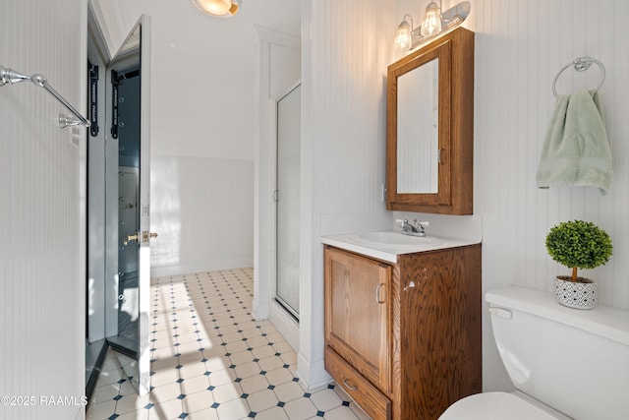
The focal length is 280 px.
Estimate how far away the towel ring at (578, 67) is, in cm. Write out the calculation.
Opposite edges: (552, 80), (606, 72)
Physical size ≈ 21.2 cm
Apparent size = sqrt((606 - 552)^2 + (80 - 72)^2) = 55 px
Depth = focal length * physical size / apparent size = 280 * 21.2 / 55 = 107.9 cm
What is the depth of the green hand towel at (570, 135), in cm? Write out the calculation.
Opposite edges: (576, 92), (576, 186)
Physical size ≈ 35.3 cm
Apparent size = 186 - 92 = 94 px
Depth = focal length * physical size / apparent size = 280 * 35.3 / 94 = 105.1 cm
